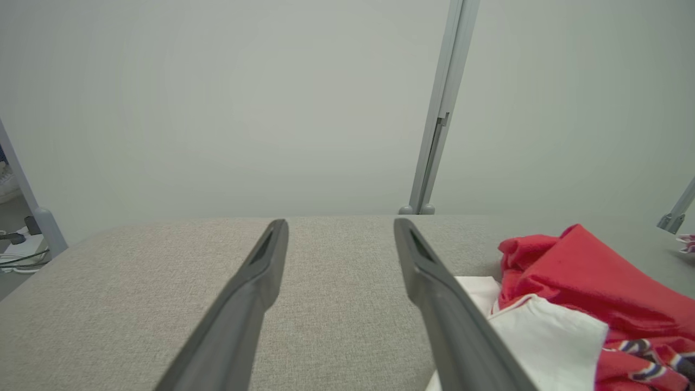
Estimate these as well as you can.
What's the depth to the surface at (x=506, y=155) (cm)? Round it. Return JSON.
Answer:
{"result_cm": 76}
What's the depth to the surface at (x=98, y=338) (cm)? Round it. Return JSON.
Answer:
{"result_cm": 22}
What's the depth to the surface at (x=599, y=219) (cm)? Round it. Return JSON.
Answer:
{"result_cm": 53}
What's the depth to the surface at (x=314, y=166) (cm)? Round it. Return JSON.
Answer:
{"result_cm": 69}
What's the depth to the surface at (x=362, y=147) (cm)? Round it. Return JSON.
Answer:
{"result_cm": 69}
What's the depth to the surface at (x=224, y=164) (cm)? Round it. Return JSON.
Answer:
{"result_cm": 66}
